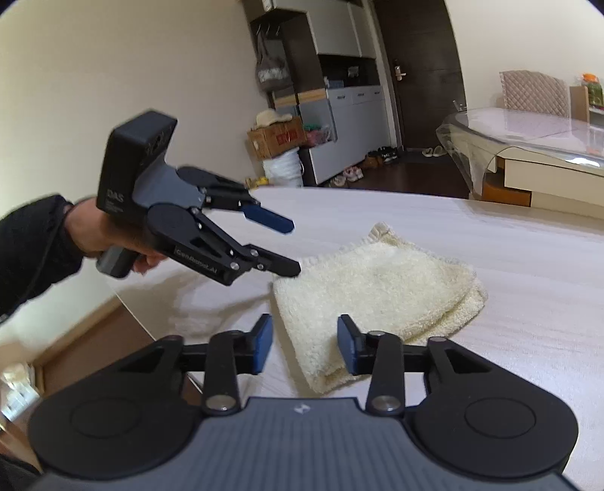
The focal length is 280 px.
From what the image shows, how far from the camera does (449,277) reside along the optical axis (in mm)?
192

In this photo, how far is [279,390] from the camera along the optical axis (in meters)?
0.17

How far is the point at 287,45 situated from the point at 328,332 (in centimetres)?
276.4

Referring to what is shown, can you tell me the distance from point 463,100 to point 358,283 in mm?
3255

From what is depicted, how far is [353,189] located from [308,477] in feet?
8.09

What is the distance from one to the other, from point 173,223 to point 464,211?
33.9cm

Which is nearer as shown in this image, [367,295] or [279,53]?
[367,295]

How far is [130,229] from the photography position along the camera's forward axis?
8.62 inches

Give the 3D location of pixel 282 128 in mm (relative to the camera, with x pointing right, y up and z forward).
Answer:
(-150, 980, 1986)

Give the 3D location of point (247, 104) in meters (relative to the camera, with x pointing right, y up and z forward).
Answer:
(-0.444, 1.245, 2.021)

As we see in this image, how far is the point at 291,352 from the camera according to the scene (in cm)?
19.5

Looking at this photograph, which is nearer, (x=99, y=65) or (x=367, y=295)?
(x=367, y=295)

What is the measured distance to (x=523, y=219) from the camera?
0.888ft

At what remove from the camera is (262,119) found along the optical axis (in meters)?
2.00

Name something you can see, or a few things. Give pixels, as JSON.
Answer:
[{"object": "black sleeve", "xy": [34, 245]}]

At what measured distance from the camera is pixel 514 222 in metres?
0.27

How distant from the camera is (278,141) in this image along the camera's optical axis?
1.99m

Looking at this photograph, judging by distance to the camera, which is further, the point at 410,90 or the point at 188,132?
the point at 410,90
